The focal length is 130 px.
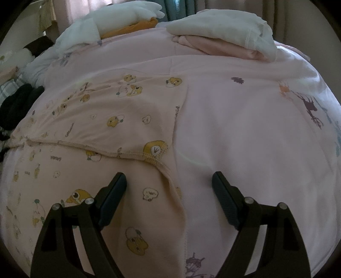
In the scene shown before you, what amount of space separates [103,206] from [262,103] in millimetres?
235

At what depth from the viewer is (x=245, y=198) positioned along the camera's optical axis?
7.1 centimetres

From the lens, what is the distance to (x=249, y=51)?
0.650 feet

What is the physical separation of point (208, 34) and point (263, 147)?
0.270 meters

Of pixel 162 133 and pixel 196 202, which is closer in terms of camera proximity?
pixel 196 202

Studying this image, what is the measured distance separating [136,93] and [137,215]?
0.570 ft

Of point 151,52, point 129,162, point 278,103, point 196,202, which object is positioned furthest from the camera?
point 151,52

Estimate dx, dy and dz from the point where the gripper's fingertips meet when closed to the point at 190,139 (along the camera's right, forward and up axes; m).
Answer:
(0.020, 0.009, 0.038)

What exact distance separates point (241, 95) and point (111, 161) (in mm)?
201

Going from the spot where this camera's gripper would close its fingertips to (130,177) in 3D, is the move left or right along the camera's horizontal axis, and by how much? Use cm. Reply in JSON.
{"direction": "left", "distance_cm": 4.0}

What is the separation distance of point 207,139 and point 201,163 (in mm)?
28

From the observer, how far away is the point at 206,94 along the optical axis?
0.585ft

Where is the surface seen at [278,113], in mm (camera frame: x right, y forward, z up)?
(170, 152, 42)

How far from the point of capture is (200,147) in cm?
13.3

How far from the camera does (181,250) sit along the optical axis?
3.06 inches

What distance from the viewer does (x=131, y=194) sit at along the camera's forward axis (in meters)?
0.107

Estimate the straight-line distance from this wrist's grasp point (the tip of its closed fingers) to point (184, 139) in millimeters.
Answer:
40

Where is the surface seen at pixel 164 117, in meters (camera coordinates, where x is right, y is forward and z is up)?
(-0.008, 0.156, 0.027)

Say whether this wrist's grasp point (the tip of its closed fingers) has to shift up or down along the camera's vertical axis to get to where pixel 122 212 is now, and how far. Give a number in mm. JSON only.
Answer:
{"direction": "down", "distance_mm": 27}

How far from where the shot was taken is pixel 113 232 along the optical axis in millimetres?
86

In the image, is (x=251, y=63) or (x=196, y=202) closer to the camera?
(x=196, y=202)

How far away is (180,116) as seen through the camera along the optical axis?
0.157 metres

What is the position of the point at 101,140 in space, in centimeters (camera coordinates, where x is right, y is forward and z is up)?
(-8.5, 14.4, 0.0)

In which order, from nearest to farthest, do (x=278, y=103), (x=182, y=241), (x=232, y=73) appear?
(x=182, y=241)
(x=278, y=103)
(x=232, y=73)

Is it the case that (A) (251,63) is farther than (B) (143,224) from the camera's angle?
Yes

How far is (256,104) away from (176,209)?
0.182 metres

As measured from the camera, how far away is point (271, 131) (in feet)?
0.444
